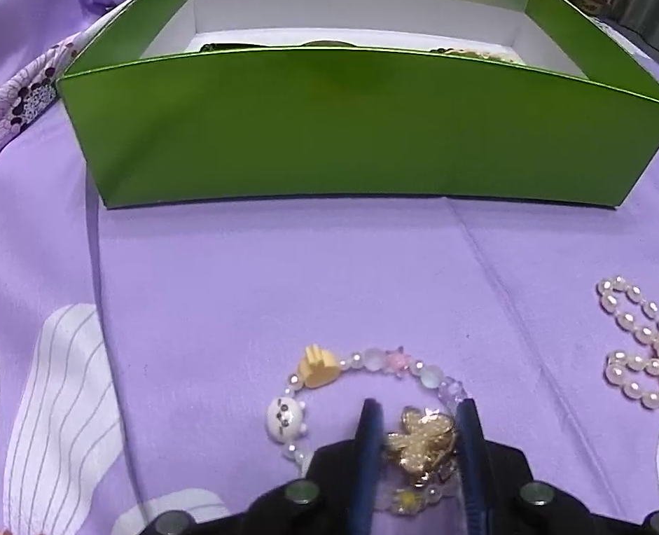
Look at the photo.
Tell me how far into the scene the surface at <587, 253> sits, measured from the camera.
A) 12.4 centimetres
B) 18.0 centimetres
B
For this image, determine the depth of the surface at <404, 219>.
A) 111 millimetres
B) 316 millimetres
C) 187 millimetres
C
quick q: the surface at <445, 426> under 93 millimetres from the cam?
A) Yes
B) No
B
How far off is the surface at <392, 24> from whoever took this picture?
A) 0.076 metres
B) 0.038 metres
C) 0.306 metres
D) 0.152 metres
C
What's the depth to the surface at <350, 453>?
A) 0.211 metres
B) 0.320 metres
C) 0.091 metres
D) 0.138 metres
C
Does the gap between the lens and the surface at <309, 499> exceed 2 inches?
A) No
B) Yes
B
